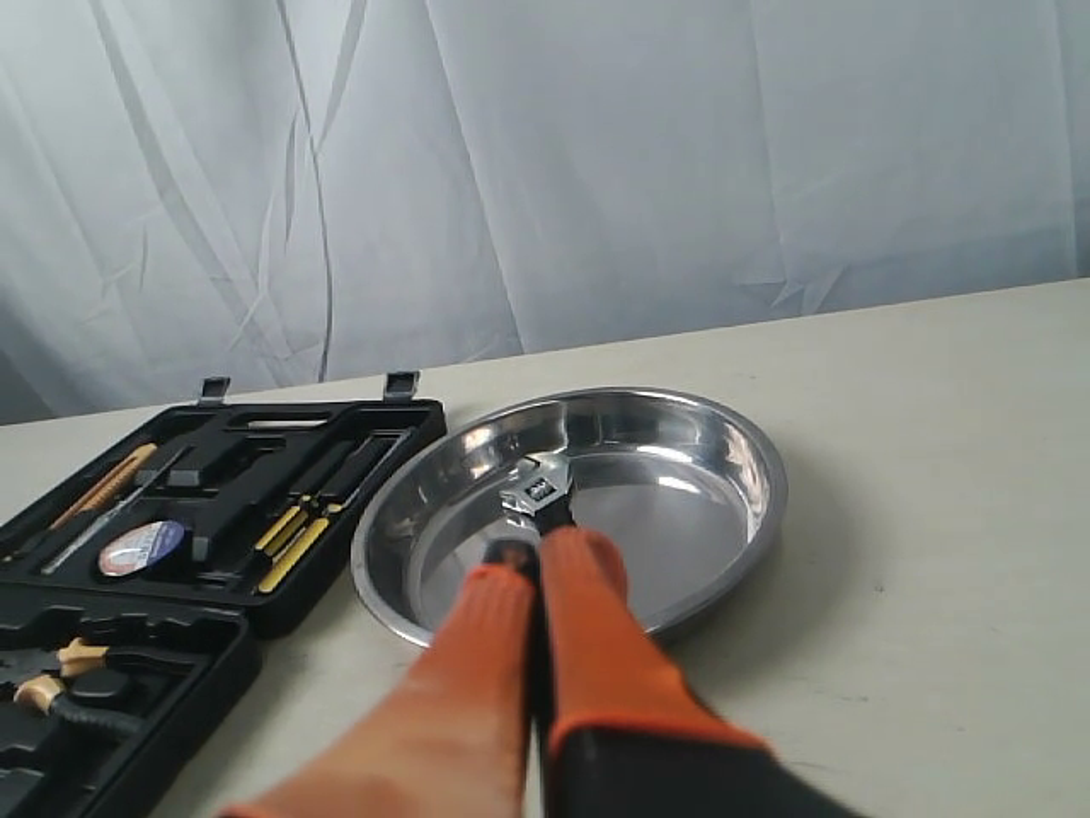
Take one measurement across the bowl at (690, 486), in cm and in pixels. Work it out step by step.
Real size: about 23.7 cm
Edge pixels: (360, 522), (785, 503)
Size in the image = sqrt((785 - 360)^2 + (522 - 503)^2) = 425 px
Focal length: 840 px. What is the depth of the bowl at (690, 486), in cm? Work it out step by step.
Depth = focal length * real size / size in the image = 840 * 23.7 / 425 = 46.8 cm
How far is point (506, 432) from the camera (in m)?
0.56
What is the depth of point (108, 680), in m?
0.44
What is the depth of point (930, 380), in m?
0.55
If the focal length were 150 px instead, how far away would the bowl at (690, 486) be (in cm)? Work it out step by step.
Depth = focal length * real size / size in the image = 150 * 23.7 / 425 = 8.4 cm
